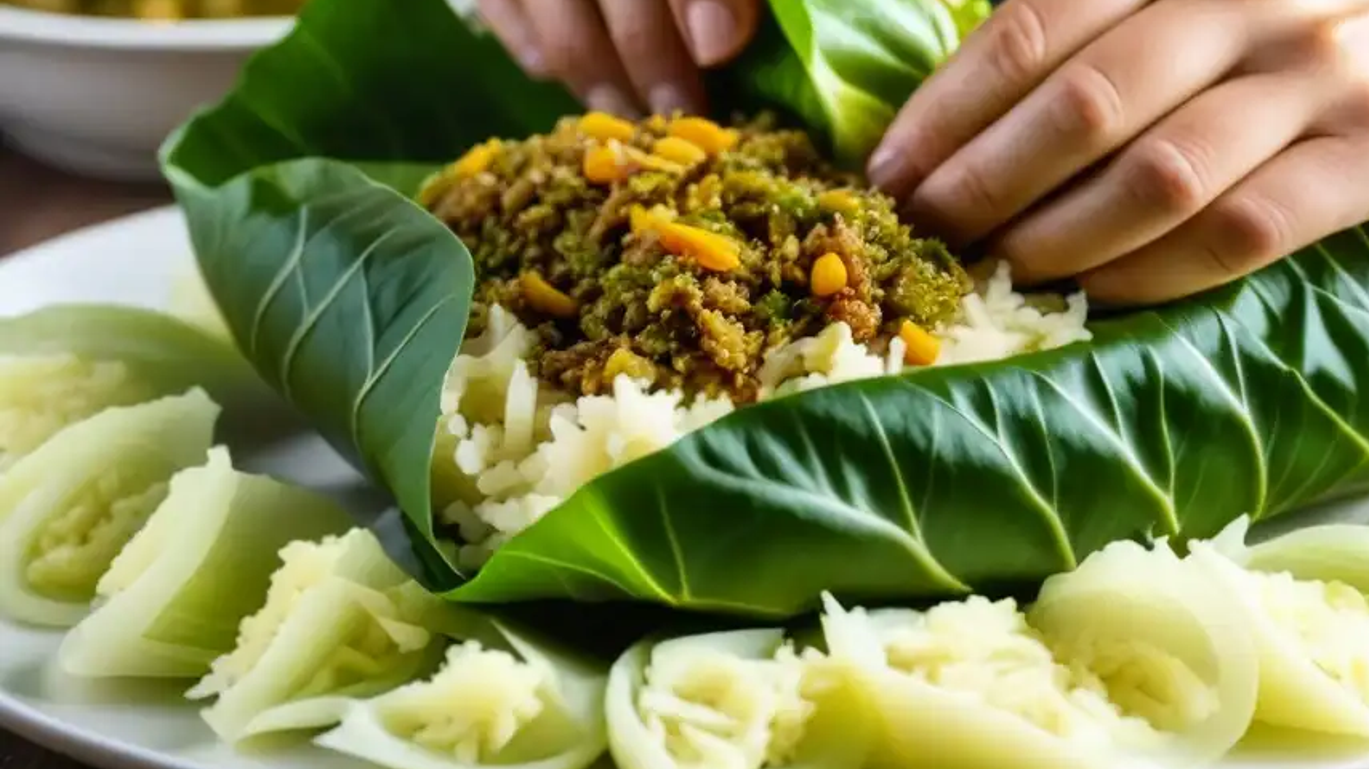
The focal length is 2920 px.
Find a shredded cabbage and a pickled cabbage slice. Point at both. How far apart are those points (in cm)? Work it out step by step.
Shredded cabbage: pixel (482, 718), depth ≈ 51.7 cm
Pickled cabbage slice: pixel (196, 572), depth ≈ 56.0 cm
Gap in the image plane ≈ 6.3 cm
Depth gap = 56.0 - 51.7 = 4.3 cm
Straight-line distance = √(gap in the image plane² + depth gap²) = √(6.3² + 4.3²) = 7.6 cm
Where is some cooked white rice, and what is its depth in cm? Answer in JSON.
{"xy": [630, 422], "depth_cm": 56.2}
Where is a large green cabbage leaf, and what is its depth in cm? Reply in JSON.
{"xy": [852, 447], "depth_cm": 55.8}
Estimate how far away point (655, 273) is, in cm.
58.7
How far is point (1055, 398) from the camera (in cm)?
57.9
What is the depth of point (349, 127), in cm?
76.5
